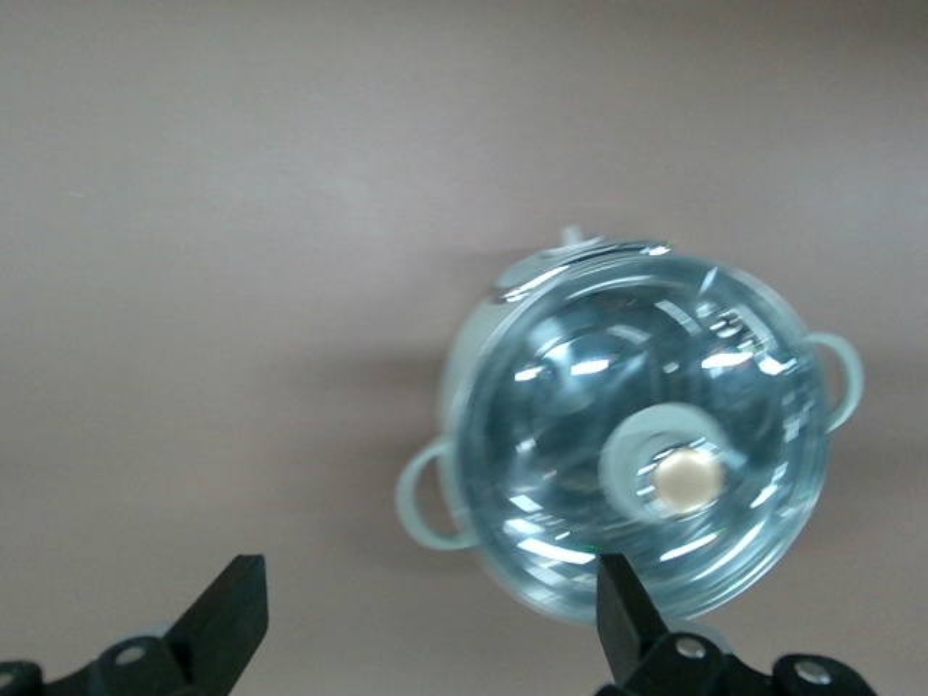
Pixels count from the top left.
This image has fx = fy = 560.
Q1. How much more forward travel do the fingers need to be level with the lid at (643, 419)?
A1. 6.0 in in the pointing direction.

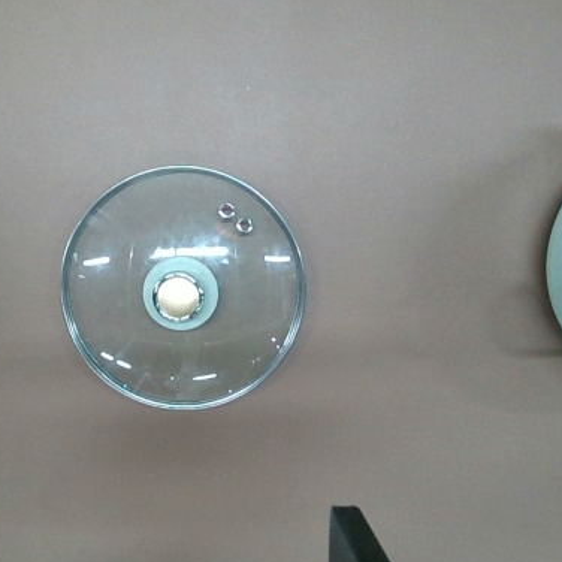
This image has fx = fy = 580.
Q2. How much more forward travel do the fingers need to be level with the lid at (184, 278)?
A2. 14.5 in in the pointing direction.

